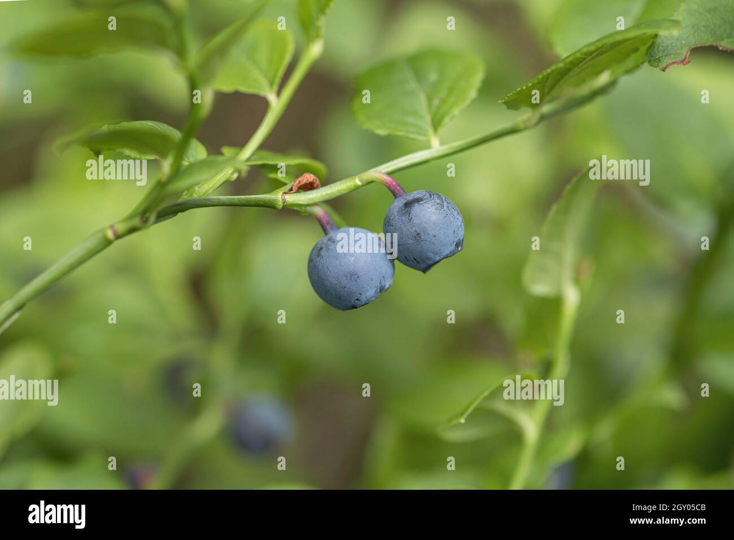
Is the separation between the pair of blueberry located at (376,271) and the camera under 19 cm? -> Yes
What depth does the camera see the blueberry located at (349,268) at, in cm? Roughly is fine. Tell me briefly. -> Depth: 9 cm.
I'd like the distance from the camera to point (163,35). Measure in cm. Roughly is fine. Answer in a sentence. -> I'd estimate 8 cm.
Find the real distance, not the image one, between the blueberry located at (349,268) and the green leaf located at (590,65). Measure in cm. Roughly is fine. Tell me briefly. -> approx 3 cm
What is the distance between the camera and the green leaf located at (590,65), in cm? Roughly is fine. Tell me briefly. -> Close to 10 cm.
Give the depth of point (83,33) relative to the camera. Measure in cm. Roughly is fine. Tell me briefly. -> Estimated at 8 cm.
